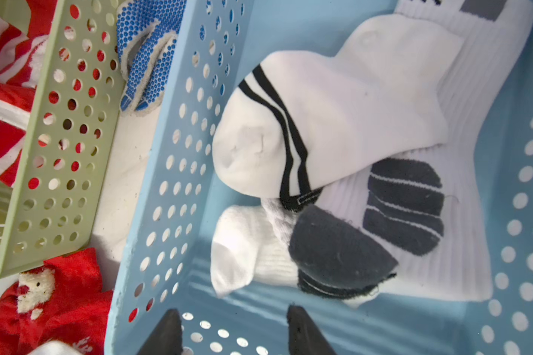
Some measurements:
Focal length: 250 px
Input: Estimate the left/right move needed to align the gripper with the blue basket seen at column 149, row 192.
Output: 0.046m to the left.
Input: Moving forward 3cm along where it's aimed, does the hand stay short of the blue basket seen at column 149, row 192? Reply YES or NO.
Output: YES.
